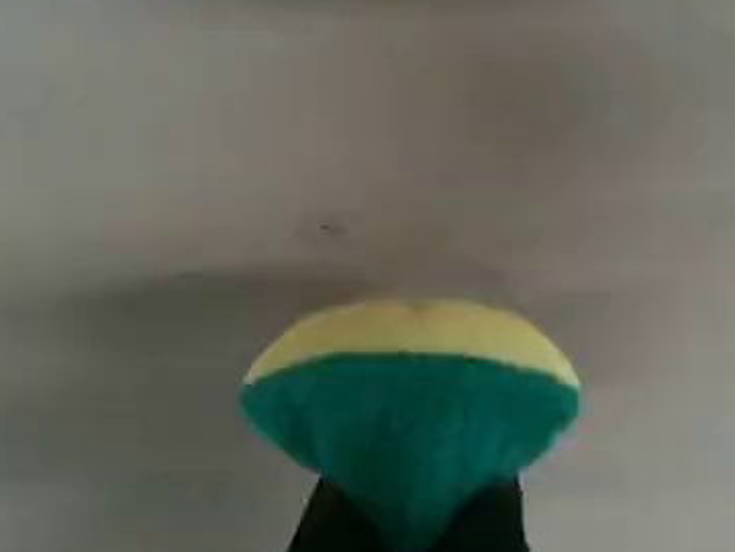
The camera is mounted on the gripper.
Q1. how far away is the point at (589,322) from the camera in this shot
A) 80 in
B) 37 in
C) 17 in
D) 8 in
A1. D) 8 in

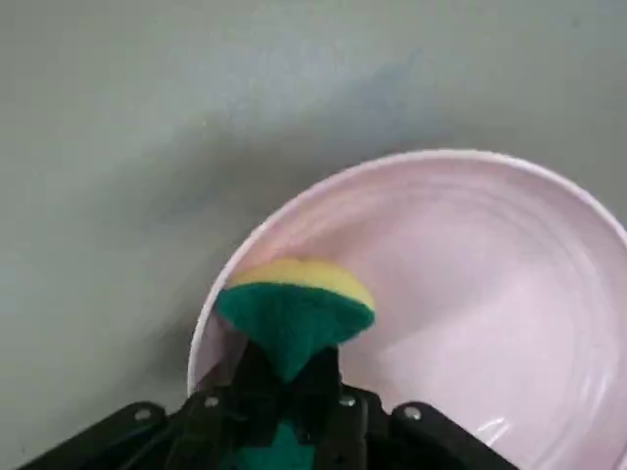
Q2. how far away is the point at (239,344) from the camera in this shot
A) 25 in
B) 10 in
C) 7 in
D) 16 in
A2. C) 7 in

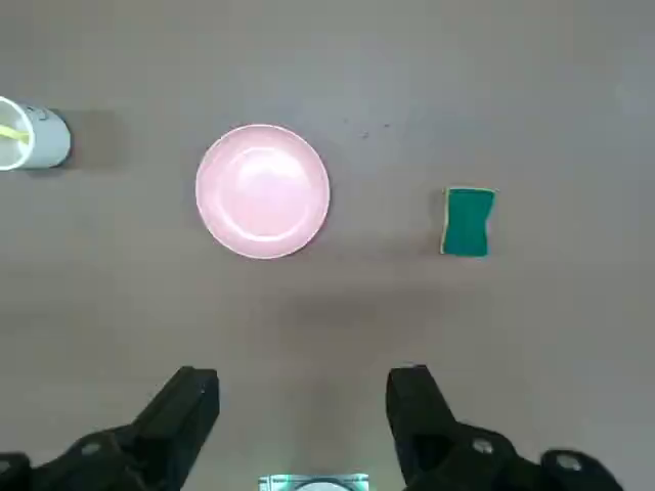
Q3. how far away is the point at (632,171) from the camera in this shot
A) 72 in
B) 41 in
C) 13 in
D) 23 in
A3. D) 23 in

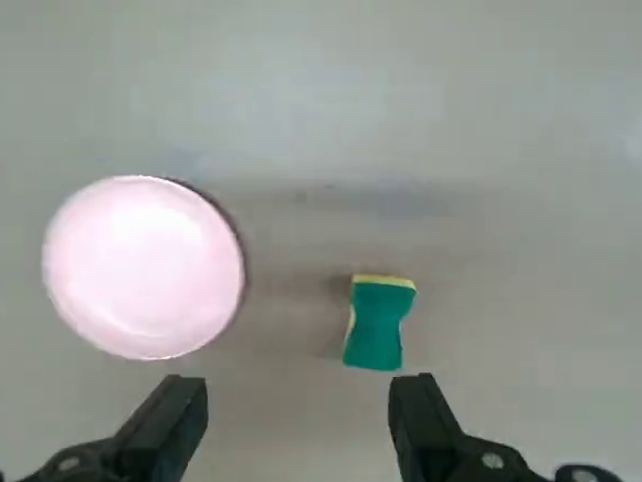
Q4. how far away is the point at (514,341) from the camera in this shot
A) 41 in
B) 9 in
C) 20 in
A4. C) 20 in

